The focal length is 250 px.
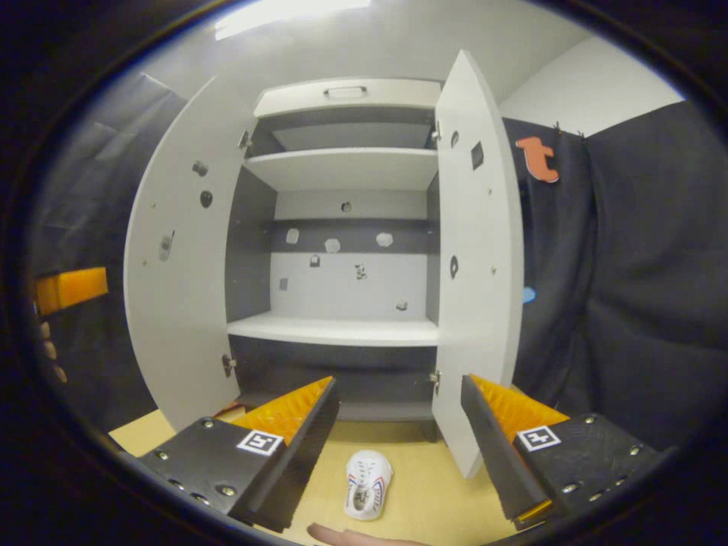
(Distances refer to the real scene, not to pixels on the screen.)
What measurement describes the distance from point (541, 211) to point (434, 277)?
0.621 metres

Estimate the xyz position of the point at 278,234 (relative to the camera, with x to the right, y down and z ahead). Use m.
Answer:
(-0.277, -0.138, 0.743)

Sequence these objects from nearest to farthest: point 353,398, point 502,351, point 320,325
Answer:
point 502,351 < point 353,398 < point 320,325

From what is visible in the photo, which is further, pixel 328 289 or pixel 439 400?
pixel 328 289

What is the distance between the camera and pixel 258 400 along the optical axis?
45.3 centimetres

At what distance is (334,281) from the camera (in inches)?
29.00

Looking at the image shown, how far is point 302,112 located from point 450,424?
0.846 metres

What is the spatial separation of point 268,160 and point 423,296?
0.612 metres

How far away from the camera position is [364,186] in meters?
0.693

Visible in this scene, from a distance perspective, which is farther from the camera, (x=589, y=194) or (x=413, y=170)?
(x=589, y=194)

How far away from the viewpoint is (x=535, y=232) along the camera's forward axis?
75.2cm

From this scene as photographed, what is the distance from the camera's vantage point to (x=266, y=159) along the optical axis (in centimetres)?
51.2

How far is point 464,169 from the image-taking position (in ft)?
0.982

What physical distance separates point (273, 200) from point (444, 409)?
2.553 feet

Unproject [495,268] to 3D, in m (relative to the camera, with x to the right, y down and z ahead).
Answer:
(0.132, -0.006, 0.219)

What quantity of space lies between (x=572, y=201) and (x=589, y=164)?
30.4 centimetres

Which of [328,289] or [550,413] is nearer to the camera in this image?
[550,413]

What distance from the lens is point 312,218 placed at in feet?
2.435

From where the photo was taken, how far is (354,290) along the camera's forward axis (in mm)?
731

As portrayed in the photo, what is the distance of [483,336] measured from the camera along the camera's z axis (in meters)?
0.238

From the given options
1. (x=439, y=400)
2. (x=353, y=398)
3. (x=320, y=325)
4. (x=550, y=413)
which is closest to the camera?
(x=550, y=413)

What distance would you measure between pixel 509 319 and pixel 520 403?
0.384 feet

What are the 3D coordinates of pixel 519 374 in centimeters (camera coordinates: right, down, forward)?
(62.8, 48.3, 77.1)
